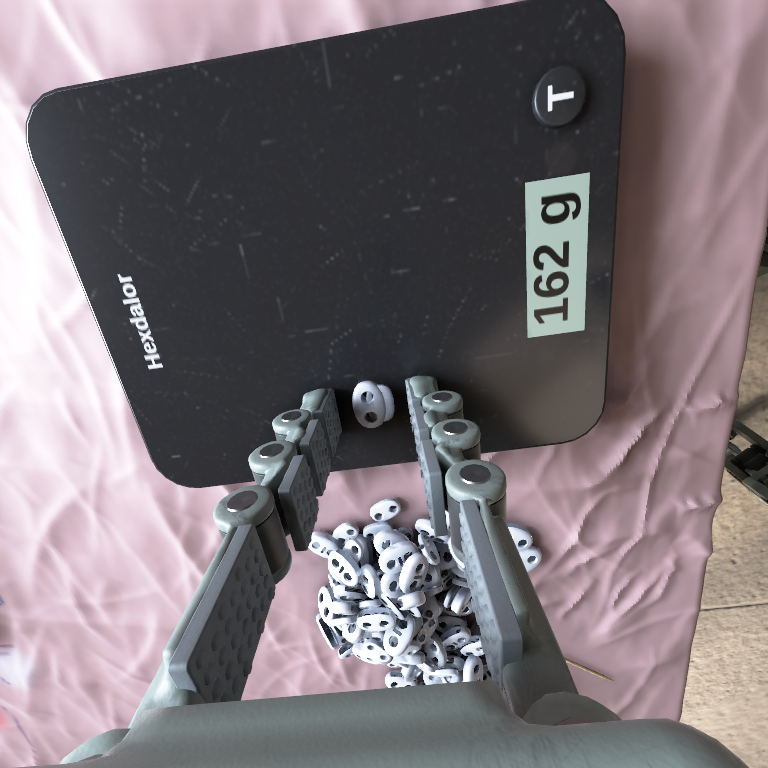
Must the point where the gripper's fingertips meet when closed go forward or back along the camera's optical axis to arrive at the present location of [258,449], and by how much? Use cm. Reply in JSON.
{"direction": "back", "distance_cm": 3.0}

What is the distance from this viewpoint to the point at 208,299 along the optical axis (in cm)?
15.3

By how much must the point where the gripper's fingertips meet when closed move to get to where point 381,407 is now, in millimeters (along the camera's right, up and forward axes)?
(4, 6, 13)

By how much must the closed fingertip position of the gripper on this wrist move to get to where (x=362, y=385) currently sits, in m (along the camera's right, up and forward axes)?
(-0.004, 0.016, 0.010)

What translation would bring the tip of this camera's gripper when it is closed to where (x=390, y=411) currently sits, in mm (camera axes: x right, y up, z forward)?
(8, 4, 15)

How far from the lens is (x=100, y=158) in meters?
0.14

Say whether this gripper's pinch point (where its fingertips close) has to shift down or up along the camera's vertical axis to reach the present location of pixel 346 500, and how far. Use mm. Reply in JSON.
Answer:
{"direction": "down", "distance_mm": 49}

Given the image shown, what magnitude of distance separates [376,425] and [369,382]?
0.02 m

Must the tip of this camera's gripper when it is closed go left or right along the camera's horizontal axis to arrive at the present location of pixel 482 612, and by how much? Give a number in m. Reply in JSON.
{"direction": "right", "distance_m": 0.024}

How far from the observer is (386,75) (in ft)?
0.42

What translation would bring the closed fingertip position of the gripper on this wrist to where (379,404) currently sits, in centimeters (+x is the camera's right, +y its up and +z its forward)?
(0.3, 0.8, 1.2)

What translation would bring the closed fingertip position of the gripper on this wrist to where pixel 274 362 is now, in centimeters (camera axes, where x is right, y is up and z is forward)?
(-4.4, 2.6, 1.3)

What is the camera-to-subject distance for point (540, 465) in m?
0.20

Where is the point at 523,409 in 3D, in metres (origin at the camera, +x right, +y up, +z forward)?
(0.064, -0.012, 0.168)

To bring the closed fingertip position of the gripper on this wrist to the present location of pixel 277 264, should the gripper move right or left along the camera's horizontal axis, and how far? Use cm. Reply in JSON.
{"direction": "left", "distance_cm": 3.8}

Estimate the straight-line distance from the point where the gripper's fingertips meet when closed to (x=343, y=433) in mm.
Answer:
29

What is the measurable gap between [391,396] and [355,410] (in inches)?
0.68

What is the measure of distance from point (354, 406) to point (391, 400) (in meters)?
0.02

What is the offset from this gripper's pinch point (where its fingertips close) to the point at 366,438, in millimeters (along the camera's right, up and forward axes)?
(-3, -9, 25)

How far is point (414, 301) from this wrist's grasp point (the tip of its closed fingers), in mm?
55
